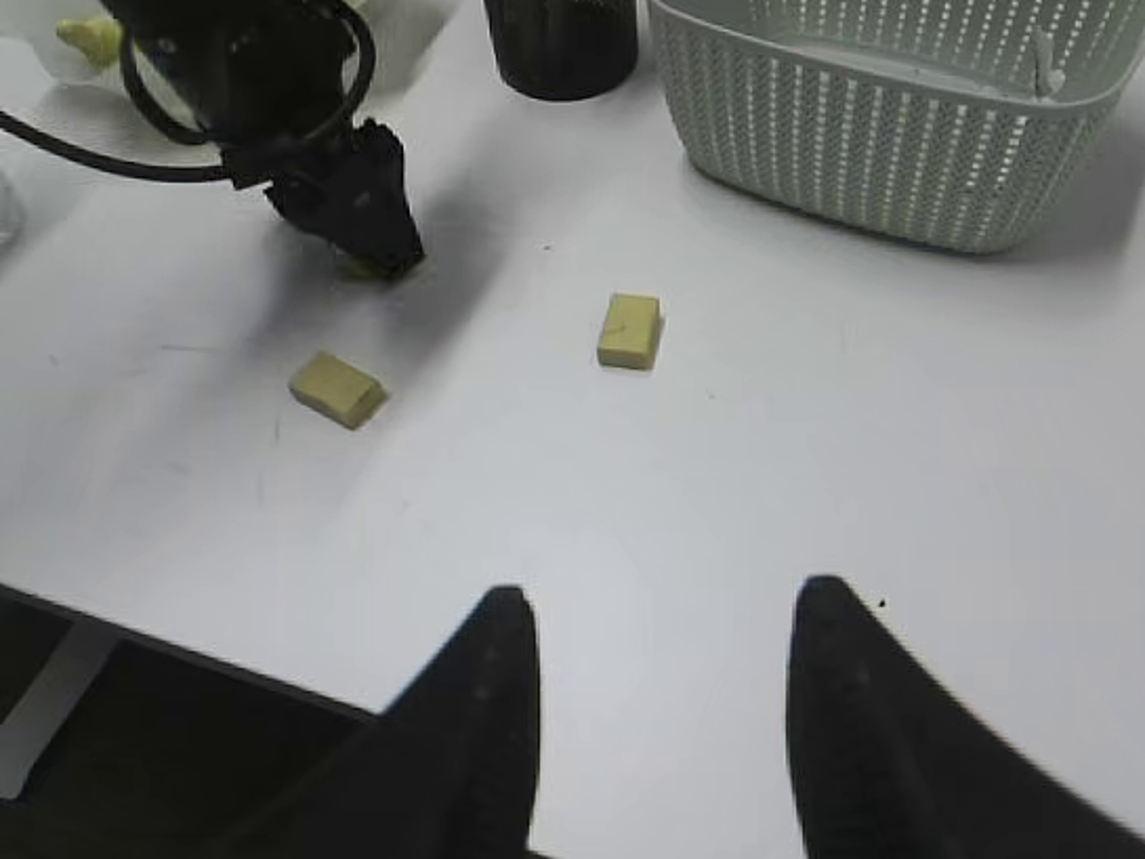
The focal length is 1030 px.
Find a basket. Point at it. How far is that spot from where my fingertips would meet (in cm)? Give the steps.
Where the fingertips would meet: pixel (666, 666), depth ≈ 12.1 cm
Basket: pixel (904, 112), depth ≈ 39.4 cm
Forward = object depth − fingertip depth = 39.4 − 12.1 = 27.3 cm
Right of the fingertips ≈ 8.8 cm
Down from the fingertips ≈ -15.4 cm
Total distance = √(forward² + right² + down²) = √(27.3² + 8.8² + (-15.4)²) = 32.6 cm
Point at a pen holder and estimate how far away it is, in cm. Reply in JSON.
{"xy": [559, 38], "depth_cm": 50.4}
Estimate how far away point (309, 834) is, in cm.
7.1
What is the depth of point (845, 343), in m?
0.426
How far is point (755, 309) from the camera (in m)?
0.439
